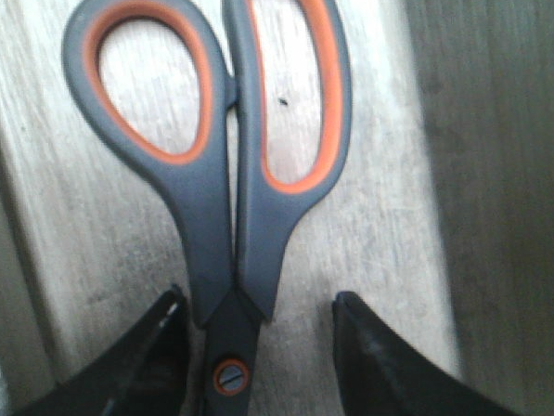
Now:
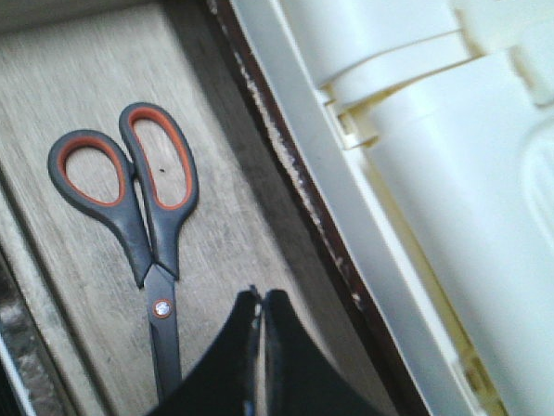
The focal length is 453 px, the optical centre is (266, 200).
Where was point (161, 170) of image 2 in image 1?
[282, 101]
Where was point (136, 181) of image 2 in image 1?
[233, 115]
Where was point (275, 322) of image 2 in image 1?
on the gripper
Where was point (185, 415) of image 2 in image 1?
on the gripper
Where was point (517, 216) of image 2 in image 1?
out of view
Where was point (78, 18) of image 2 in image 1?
out of view
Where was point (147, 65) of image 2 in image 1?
out of view
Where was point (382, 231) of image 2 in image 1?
out of view
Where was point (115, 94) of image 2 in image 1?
out of view
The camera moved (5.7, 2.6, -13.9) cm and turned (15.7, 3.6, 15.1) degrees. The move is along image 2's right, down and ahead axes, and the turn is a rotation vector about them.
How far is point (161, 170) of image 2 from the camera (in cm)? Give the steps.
In image 1: (282, 101)
Lens distortion: small
Corrected for the turn = (282, 101) rotated by (-15.7, -3.6, -15.1) degrees = (244, 228)
Shift in x = 244 − 161 = 83 px
Pixels from centre = 244 − 266 = -22 px
Depth = (focal length × move right − pixels from centre × move ahead) ÷ shift = (453 × 5.7 − (-22) × (-13.9)) ÷ 83 = (2582.1 − 305.8) ÷ 83 = 2276.3 ÷ 83 = 27.4 cm
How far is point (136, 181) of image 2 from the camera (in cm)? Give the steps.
In image 1: (233, 115)
Lens distortion: small
Corrected for the turn = (233, 115) rotated by (-15.7, -3.6, -15.1) degrees = (200, 254)
Shift in y = 254 − 181 = 73 px
Pixels from centre = 254 − 200 = 54 px
Depth = (focal length × move down − pixels from centre × move ahead) ÷ shift = (453 × 2.6 − 54 × (-13.9)) ÷ 73 = (1177.8 − (-750.6)) ÷ 73 = 1928.4 ÷ 73 = 26.4 cm
